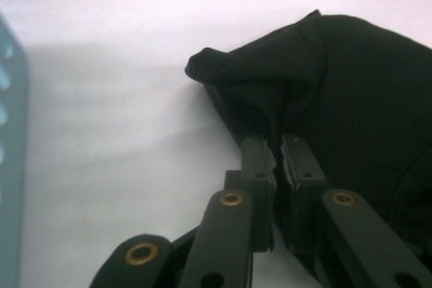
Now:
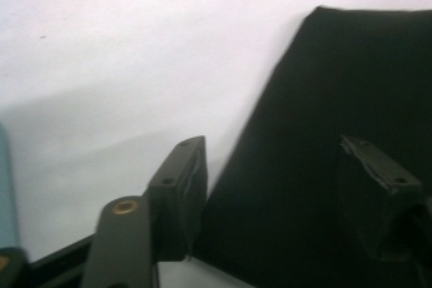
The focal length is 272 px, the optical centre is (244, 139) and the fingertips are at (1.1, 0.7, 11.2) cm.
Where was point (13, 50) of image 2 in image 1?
[45, 2]
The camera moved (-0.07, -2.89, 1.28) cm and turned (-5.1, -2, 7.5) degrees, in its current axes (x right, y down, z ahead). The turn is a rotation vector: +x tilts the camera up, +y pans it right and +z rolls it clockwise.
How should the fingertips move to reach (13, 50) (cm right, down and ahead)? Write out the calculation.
Match in image 1: (45, 2)
Lens distortion: small
With the camera's turn undone = (45, 2) rotated by (5.1, 2, -7.5) degrees = (33, 2)
Disparity in y = 2 - 50 = -48 px
Pixels from centre = 2 - 139 = -137 px
Depth = (focal length · move down - pixels from centre · move ahead) / disparity = (272 · (-2.89) - (-137) · 1.28) / (-48) = (-786.08 - (-175.36)) / (-48) = -610.72 / (-48) = 12.7 cm
Right of the camera = (x - centre x) · depth / focal length = (13 - 244) · 12.7 / 272 = -10.8 cm
Down from the camera = (y - centre y) · depth / focal length = (50 - 139) · 12.7 / 272 = -4.2 cm
Offset = (right, down, depth) - fingertips = (-10.8, -4.2, 12.7) - (1.1, 0.7, 11.2) = (-11.9, -4.9, 1.5) cm
Would the fingertips close on that exact spot? no
